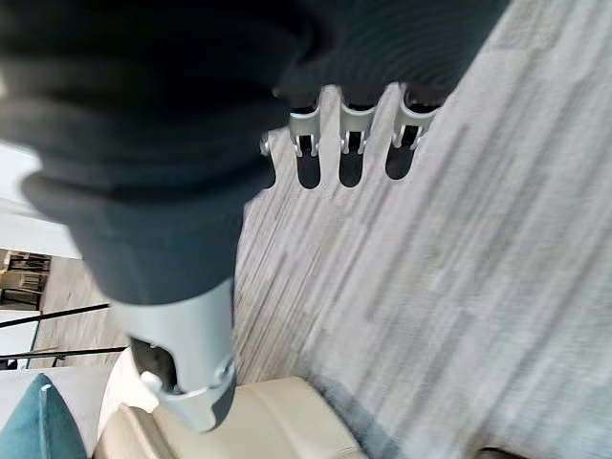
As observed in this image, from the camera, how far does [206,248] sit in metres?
0.057

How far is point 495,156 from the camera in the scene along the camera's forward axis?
0.566 metres

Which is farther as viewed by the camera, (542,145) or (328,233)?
(328,233)

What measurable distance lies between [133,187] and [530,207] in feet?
2.097

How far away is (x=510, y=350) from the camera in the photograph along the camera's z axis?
502 millimetres

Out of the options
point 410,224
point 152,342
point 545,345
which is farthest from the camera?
point 410,224

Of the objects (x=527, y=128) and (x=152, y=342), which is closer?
(x=152, y=342)

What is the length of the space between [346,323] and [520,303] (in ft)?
1.153

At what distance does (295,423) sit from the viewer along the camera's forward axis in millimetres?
639

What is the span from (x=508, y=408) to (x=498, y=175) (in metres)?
0.401

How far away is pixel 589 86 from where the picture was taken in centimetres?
48.8

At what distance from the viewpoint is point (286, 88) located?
2.52 inches

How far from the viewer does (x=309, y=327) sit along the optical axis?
0.812 meters

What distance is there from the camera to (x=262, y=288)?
0.955 metres

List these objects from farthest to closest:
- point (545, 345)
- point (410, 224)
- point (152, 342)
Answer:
point (410, 224) > point (545, 345) > point (152, 342)

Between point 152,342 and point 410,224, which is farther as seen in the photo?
point 410,224

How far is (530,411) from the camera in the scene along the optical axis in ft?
1.542

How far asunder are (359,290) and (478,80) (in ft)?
1.652

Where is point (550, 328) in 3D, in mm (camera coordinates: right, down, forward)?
(402, 131, 471)

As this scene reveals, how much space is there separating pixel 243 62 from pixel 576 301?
60.9cm

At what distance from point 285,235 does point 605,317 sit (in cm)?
70.2

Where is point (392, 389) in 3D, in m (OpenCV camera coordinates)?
(0.207, 0.301, 0.627)

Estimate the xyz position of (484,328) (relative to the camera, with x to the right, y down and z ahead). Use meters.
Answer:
(0.337, 0.148, 0.532)
